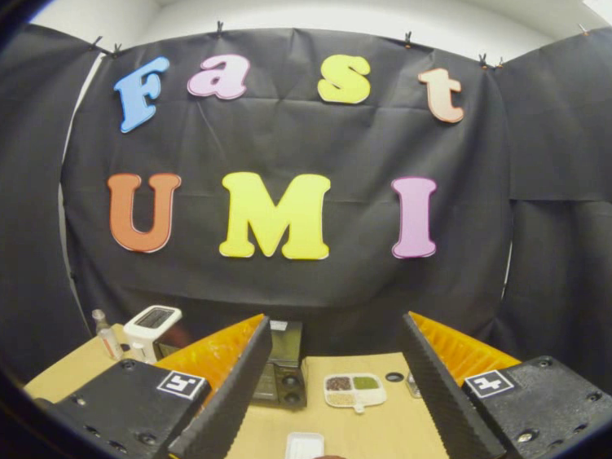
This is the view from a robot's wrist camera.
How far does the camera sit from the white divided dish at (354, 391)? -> 54.9 cm
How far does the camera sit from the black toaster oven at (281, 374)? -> 44.5 cm
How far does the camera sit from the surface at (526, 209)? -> 71.2 cm
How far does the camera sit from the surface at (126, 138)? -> 77.9 cm
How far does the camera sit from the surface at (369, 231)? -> 82.0 cm
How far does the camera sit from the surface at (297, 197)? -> 83.0 cm
